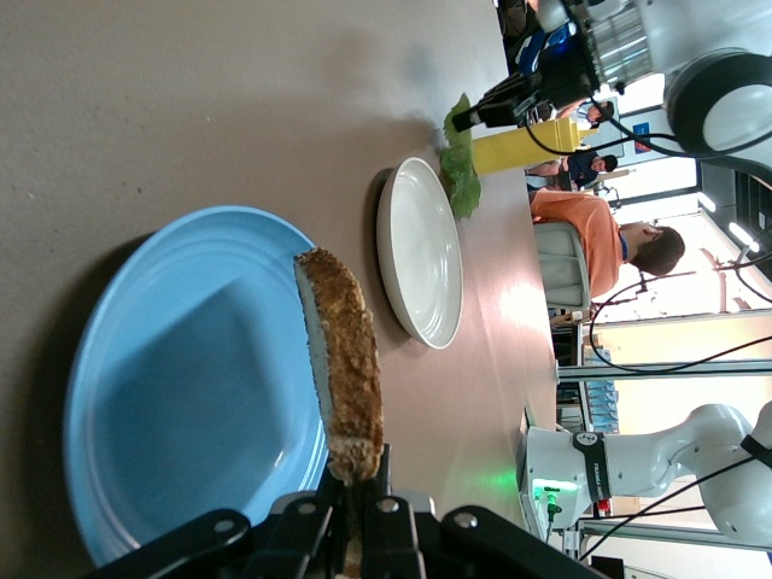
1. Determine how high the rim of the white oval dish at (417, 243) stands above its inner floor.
Roughly 19 mm
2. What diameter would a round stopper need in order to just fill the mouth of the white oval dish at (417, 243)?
Roughly 192 mm
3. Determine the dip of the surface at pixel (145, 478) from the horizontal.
Roughly 2 deg
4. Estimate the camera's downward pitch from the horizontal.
Roughly 25 deg
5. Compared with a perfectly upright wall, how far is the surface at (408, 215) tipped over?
Roughly 87 deg
